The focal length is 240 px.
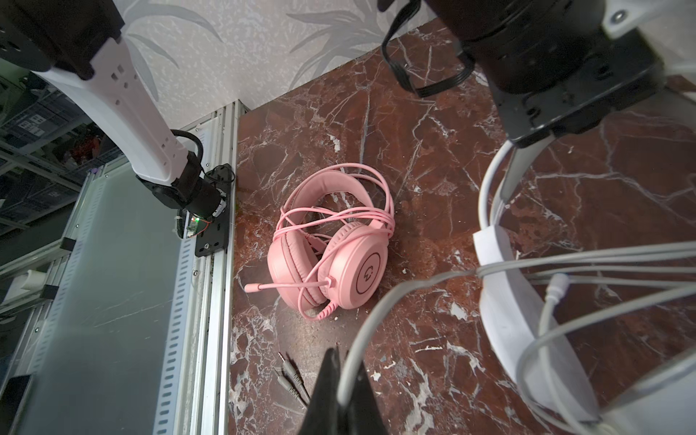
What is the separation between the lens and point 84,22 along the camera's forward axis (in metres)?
0.20

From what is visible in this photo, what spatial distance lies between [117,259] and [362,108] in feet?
2.09

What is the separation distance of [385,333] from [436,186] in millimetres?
215

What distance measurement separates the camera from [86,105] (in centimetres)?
23.6

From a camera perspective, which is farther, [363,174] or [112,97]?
[363,174]

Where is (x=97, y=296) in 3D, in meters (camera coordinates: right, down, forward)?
(-0.530, 0.158, 0.537)

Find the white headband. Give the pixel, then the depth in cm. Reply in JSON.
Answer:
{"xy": [500, 286], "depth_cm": 18.0}

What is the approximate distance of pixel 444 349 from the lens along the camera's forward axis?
0.949ft

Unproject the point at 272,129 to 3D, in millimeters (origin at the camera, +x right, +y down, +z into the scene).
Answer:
(-157, -196, 573)

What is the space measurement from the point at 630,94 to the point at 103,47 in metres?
0.39

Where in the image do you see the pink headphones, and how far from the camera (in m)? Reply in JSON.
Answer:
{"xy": [331, 245], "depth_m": 0.286}

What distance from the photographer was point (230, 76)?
625 millimetres

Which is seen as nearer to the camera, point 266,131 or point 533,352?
point 533,352

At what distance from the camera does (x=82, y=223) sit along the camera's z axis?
0.69 m

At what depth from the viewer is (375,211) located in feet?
1.05

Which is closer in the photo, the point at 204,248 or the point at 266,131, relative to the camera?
the point at 204,248

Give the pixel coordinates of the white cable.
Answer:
(376, 313)

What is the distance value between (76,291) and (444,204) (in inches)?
32.21

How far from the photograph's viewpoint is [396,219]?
37.7 cm

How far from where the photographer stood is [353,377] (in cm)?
7.5
